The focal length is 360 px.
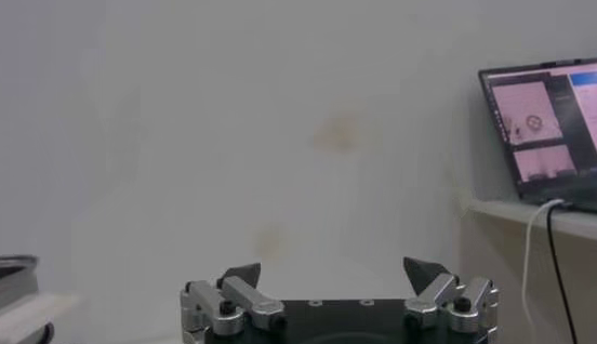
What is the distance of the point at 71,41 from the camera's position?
61.7 centimetres

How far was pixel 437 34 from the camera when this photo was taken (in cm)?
71.0

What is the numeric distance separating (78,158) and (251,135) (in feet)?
0.959

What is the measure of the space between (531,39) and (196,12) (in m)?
0.683

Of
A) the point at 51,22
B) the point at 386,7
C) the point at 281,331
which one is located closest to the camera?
the point at 281,331

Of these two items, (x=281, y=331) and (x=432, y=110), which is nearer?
(x=281, y=331)

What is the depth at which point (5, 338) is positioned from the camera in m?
0.243

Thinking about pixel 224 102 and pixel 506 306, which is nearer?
pixel 224 102

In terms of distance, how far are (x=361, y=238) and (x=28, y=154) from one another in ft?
1.947

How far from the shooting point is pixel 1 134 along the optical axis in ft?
1.976

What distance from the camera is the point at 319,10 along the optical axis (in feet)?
2.220

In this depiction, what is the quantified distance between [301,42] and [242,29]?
0.353 ft

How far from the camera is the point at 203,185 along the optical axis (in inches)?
25.45

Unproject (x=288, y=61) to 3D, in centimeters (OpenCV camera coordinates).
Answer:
(-1.8, -20.4, 66.8)

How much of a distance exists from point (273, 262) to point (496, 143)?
1.691 ft

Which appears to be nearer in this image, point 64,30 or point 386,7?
point 64,30

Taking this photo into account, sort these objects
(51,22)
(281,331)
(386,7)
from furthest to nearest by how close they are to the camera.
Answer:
(386,7) → (51,22) → (281,331)

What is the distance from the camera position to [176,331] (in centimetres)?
63.5

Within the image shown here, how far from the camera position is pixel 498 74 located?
70.4cm

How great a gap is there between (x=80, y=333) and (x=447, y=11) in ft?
2.987

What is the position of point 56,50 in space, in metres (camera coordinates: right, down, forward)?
(-0.400, -0.201, 0.613)

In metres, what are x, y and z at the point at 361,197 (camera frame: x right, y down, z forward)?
(0.122, 0.049, 0.682)

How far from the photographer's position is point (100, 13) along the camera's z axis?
24.52 inches
